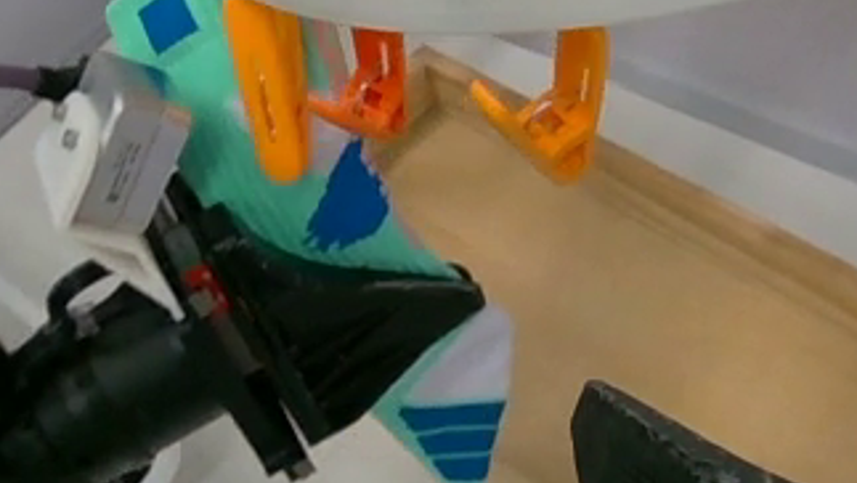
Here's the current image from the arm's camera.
[request] Suppose you drive the end effector forward by 40 centimeters. Would you still come up short of the socks at 317,192?
[reply] Nope.
[request] How far does the arm still need to advance before the fingertips are even with the orange peg at 266,91 (centimetres)? Answer in a sentence.
[reply] Only counting the approach direction, the orange peg at 266,91 is forward of the fingertip plane by 14.8 centimeters.
